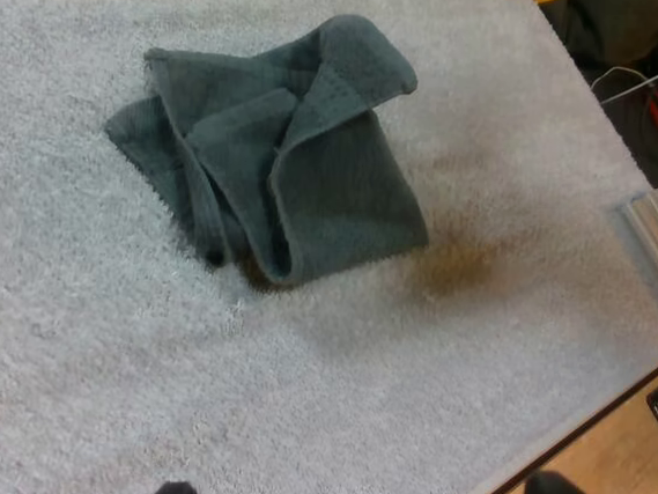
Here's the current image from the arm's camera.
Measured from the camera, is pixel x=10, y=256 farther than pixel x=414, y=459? No
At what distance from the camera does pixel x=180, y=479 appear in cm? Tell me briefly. Maybe 29 centimeters.
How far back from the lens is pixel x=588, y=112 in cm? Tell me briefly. Looks like 55 centimeters.
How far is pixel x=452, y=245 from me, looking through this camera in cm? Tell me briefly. Approximately 42 centimeters.
